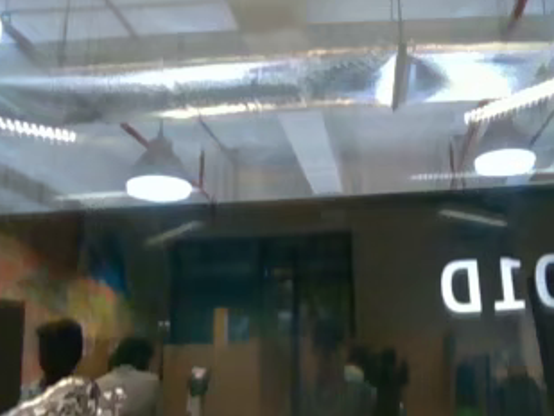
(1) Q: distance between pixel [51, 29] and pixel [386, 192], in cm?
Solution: 72.7
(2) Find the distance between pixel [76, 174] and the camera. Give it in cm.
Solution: 121.0
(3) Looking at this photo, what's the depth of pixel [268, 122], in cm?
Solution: 114.1
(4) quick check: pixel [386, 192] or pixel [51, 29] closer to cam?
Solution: pixel [386, 192]
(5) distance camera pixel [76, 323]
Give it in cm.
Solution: 110.3
